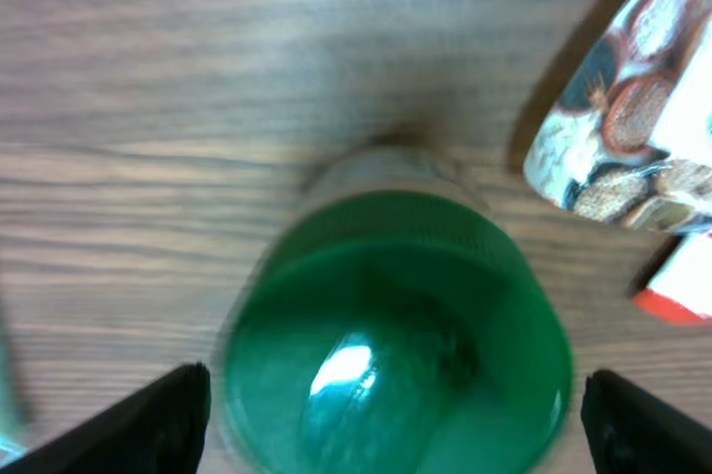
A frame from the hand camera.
Measured from the fingertips, the green ribbed cap at 397,360 is 2.3 centimetres away.
